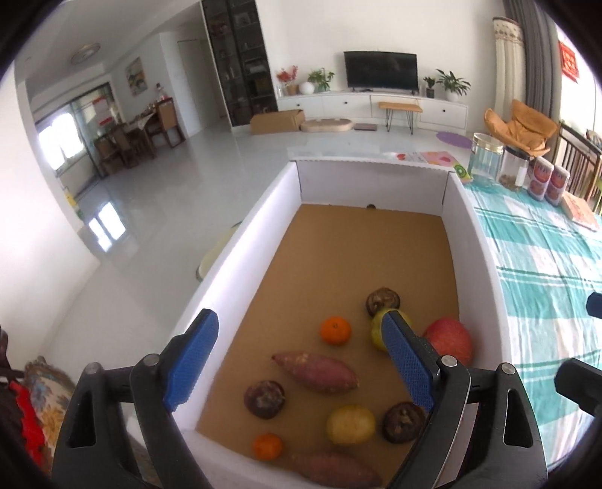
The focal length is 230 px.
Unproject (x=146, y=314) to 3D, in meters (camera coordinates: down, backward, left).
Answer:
(0.373, -1.085, 0.864)

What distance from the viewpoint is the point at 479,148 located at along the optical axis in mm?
399

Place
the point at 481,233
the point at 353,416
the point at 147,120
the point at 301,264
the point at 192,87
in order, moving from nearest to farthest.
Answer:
1. the point at 353,416
2. the point at 481,233
3. the point at 301,264
4. the point at 147,120
5. the point at 192,87

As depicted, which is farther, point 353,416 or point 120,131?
point 120,131

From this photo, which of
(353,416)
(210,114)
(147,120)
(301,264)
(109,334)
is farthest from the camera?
(210,114)

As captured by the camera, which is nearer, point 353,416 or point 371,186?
point 353,416

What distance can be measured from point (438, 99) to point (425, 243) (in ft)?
8.738

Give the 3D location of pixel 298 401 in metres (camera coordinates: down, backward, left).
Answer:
(0.160, -0.205, -0.001)

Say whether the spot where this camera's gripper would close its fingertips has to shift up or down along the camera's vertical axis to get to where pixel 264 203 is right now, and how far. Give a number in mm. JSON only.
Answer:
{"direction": "up", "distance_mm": 100}

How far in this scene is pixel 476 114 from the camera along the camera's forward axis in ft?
5.917

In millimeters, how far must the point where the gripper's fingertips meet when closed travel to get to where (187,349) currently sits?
71

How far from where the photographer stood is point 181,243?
1.449 metres

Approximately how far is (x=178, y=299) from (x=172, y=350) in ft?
4.104

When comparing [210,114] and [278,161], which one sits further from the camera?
[210,114]

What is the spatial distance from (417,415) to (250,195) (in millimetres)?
1702

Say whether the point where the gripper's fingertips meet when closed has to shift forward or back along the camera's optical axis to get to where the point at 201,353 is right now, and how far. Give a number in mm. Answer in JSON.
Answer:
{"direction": "back", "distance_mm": 50}

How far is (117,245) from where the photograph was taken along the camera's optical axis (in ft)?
5.274

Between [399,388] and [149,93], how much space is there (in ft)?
16.398

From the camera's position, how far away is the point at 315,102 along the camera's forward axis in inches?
95.80

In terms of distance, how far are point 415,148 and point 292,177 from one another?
1938mm

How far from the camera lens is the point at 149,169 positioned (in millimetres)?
2850

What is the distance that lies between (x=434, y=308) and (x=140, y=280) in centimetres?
159.5

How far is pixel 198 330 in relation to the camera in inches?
3.31

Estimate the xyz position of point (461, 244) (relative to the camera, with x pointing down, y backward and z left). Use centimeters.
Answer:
(-0.6, -26.1, -22.4)

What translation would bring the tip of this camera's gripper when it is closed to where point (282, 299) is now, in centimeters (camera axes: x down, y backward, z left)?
(3.3, -17.3, 2.0)

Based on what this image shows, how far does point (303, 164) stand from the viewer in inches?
16.07

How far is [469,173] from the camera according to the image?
459 millimetres
